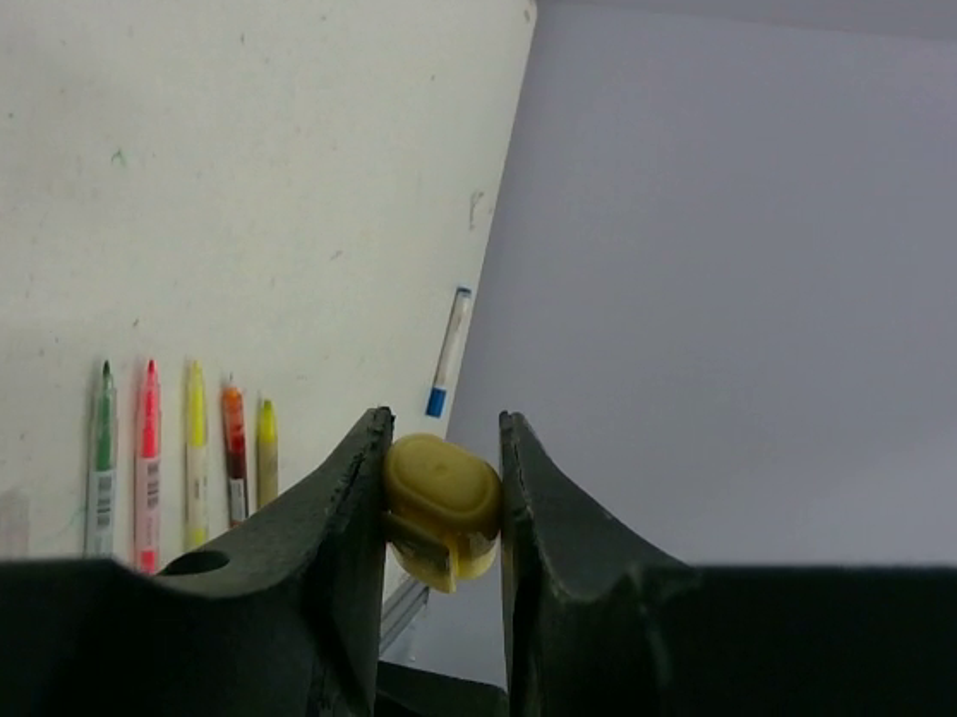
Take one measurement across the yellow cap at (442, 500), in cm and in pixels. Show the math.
Actual span ≈ 2.8 cm
Edge pixels: (442, 441), (442, 590)
Span in pixels = 590 − 441 = 149 px
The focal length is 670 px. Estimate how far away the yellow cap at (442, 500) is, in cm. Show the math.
Depth = focal length × actual span ÷ span in pixels = 670 × 2.8 ÷ 149 = 12.6 cm
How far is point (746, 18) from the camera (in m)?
0.770
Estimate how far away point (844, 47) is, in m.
0.774
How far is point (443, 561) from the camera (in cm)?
12.2
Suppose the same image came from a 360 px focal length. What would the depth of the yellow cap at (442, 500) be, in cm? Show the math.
Depth = focal length × actual span ÷ span in pixels = 360 × 2.8 ÷ 149 = 6.8 cm
